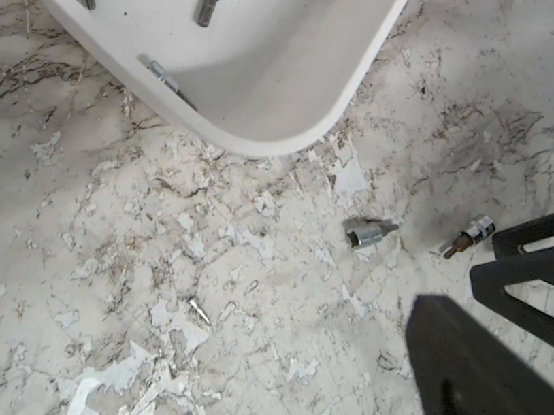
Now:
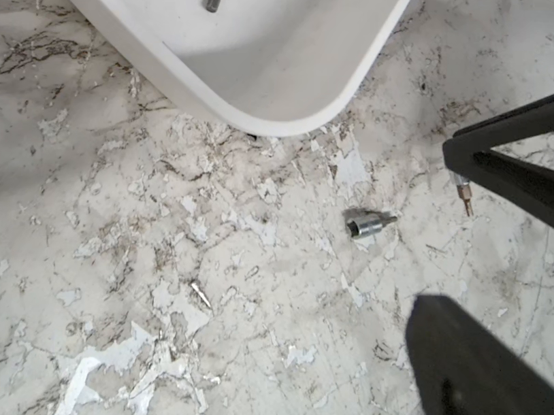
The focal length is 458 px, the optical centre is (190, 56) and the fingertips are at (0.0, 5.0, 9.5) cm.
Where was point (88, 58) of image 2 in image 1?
[80, 79]
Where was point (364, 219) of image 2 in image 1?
[364, 229]
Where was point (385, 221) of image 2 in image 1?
[386, 229]
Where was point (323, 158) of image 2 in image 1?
[321, 168]
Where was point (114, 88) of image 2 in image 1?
[107, 107]
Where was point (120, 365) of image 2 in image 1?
[120, 385]
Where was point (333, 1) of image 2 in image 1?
[327, 9]
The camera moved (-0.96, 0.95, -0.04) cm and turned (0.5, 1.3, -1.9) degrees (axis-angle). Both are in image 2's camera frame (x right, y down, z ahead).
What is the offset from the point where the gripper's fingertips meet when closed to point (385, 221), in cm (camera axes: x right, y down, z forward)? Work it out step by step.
Match in image 1: (386, 229)
Lens distortion: small
Corrected for the turn = (386, 229) rotated by (-0.5, -1.3, 1.9) degrees = (369, 238)
Disparity in y = 238 - 221 = 17 px
Pixels from centre = 238 - 56 = 182 px
Depth = (focal length * move down - pixels from centre * move ahead) / disparity = (458 * 0.95 - 182 * (-0.04)) / 17 = (435.1 - (-7.28)) / 17 = 442.38 / 17 = 26.0 cm
Right of the camera ≈ 11.0 cm
Down from the camera ≈ 8.8 cm
Offset = (right, down, depth) - fingertips = (11.0, 8.8, 26.0) - (0.0, 5.0, 9.5) = (11.0, 3.8, 16.5) cm
Between the fingers? no
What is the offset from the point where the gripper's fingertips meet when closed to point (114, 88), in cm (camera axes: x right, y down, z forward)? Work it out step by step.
Match in image 1: (107, 107)
Lens distortion: small
Corrected for the turn = (107, 107) rotated by (-0.5, -1.3, 1.9) degrees = (94, 108)
Disparity in x = 94 - 114 = -20 px
Pixels from centre = 94 - 190 = -96 px
Depth = (focal length * move right - pixels from centre * move ahead) / disparity = (458 * (-0.96) - (-96) * (-0.04)) / (-20) = (-439.68 - 3.84) / (-20) = -443.52 / (-20) = 22.2 cm
Right of the camera ≈ -3.7 cm
Down from the camera ≈ 1.4 cm
Offset = (right, down, depth) - fingertips = (-3.7, 1.4, 22.2) - (0.0, 5.0, 9.5) = (-3.7, -3.6, 12.7) cm
Between the fingers? no
